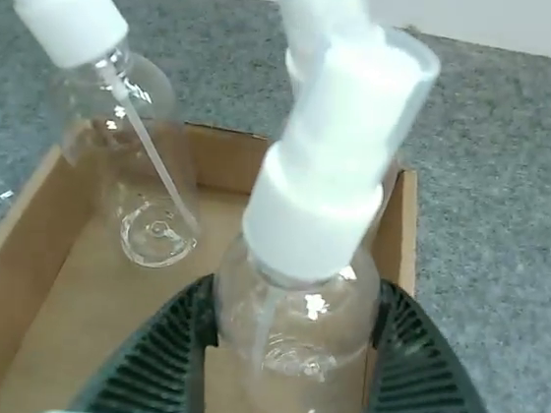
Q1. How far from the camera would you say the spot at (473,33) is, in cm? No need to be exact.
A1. About 30 centimetres

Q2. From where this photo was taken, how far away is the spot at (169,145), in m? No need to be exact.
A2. About 0.16 metres

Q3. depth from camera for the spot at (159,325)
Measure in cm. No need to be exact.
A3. About 10 centimetres

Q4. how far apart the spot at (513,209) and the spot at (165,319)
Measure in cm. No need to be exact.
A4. About 20 centimetres

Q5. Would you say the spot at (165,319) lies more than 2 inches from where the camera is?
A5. Yes

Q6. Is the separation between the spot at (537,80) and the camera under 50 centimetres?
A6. Yes

